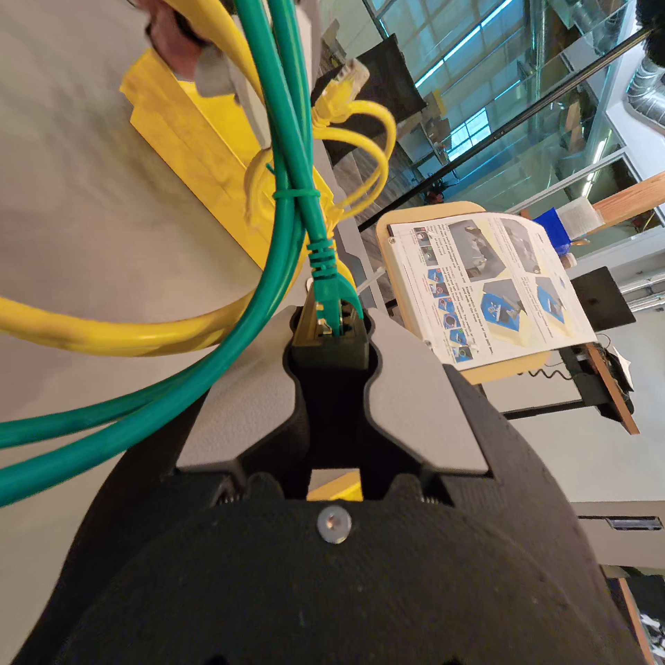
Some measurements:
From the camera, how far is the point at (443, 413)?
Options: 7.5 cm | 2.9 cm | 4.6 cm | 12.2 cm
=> 7.5 cm
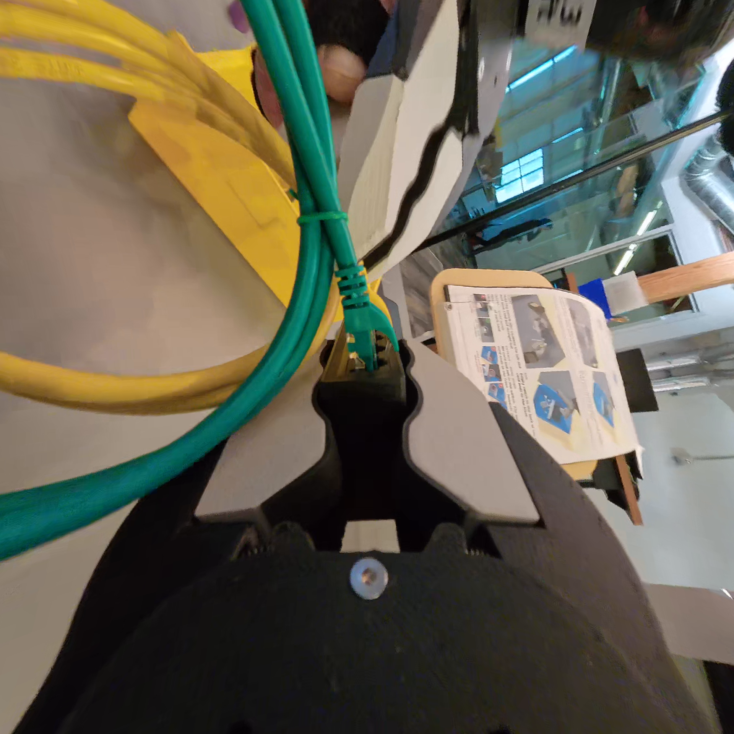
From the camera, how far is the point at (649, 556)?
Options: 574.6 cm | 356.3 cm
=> 356.3 cm
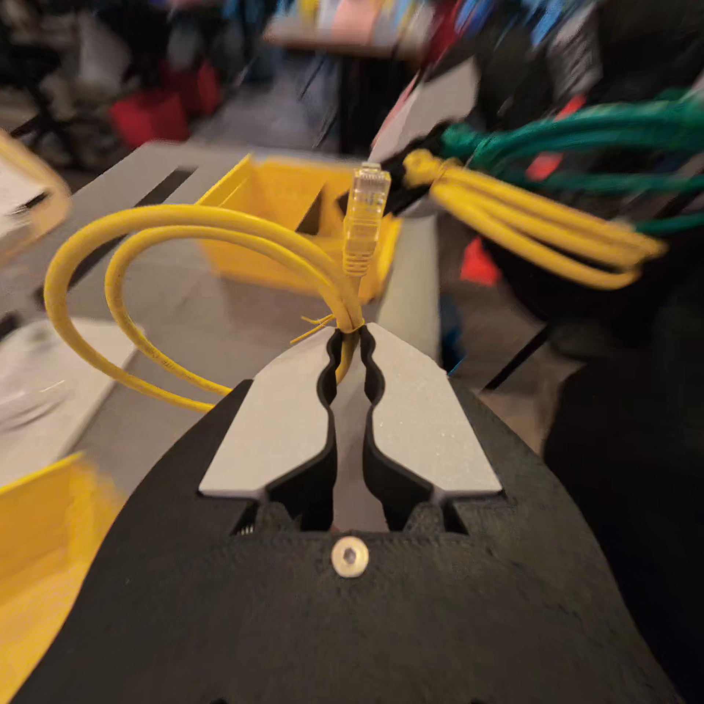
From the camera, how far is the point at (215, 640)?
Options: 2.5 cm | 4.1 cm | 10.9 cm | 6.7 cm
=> 4.1 cm
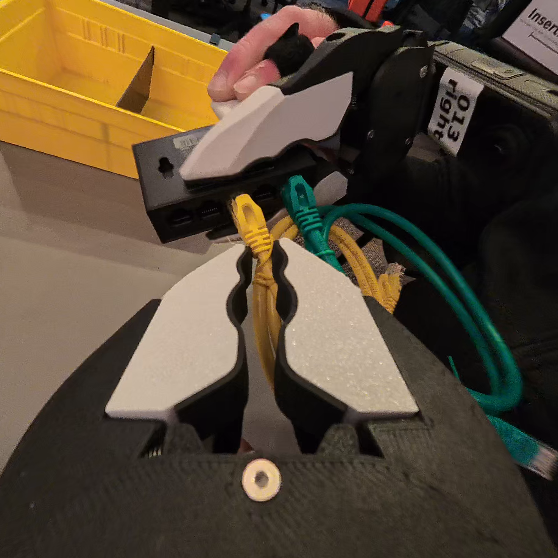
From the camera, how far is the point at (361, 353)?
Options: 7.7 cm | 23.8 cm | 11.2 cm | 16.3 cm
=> 7.7 cm
